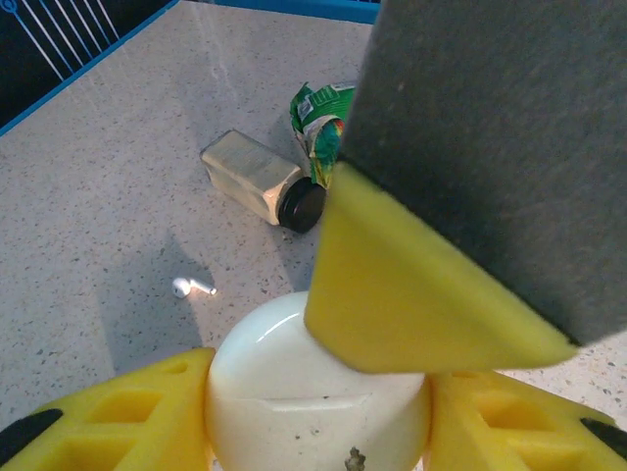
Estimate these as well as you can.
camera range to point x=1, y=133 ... 0.443 meters
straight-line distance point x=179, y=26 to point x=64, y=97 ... 0.194 meters
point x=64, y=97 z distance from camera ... 0.466 meters
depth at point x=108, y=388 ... 0.069 meters
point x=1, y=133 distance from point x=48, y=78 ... 0.102 meters
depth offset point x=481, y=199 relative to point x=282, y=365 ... -0.033 meters
